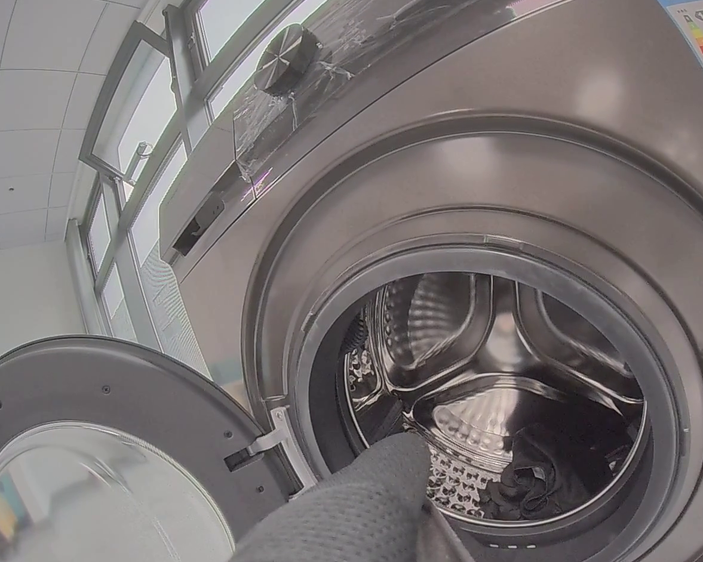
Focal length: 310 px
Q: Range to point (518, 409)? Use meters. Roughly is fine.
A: 0.42 meters
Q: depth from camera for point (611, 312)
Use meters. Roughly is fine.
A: 0.13 meters
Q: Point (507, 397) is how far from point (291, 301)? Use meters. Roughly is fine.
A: 0.38 meters
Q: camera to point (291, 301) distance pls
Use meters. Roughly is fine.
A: 0.27 meters
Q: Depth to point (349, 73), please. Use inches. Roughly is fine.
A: 7 inches
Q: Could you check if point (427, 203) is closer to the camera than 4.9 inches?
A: no
